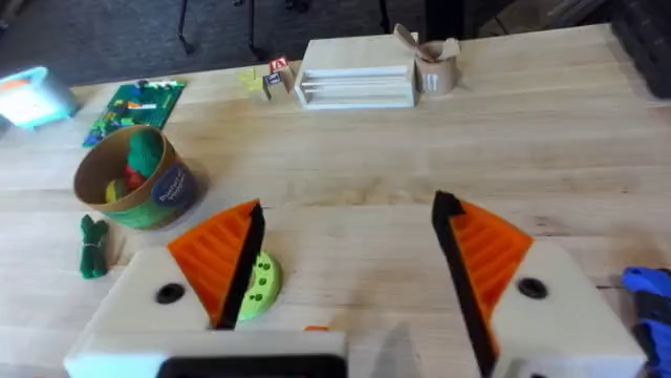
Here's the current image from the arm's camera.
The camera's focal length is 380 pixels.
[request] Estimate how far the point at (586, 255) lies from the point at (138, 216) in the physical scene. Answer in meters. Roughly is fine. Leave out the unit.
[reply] 0.59
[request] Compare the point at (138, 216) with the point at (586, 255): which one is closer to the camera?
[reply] point at (586, 255)
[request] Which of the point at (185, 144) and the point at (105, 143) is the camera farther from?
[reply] point at (185, 144)
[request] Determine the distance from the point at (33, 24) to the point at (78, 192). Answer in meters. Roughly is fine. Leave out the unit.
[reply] 3.43
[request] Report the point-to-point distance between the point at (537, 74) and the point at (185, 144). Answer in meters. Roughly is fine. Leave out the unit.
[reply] 0.60
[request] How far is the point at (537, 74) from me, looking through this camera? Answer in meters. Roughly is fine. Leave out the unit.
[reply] 0.62
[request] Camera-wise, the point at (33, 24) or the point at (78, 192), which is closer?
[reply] point at (78, 192)
